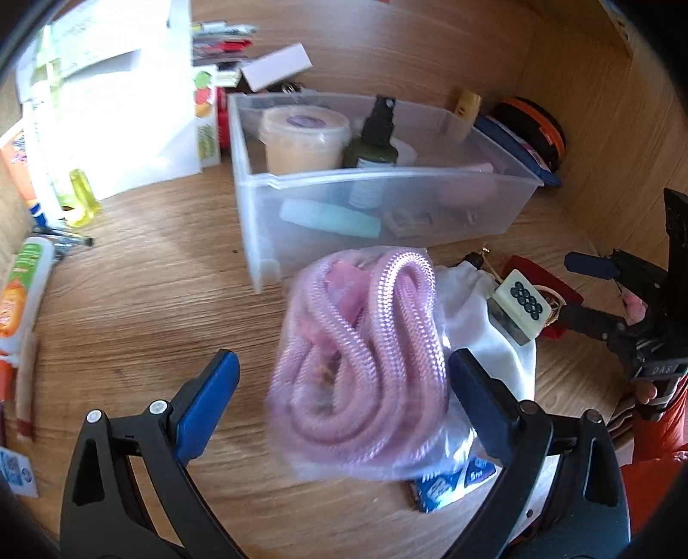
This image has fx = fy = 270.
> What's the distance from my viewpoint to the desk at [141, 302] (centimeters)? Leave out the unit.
13.5
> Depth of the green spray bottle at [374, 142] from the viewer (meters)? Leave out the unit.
0.171
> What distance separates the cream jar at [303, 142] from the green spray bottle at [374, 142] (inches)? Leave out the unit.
2.0
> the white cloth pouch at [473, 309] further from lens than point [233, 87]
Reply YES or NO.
NO
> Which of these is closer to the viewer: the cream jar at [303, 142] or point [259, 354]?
point [259, 354]
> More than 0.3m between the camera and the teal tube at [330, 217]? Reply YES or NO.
NO
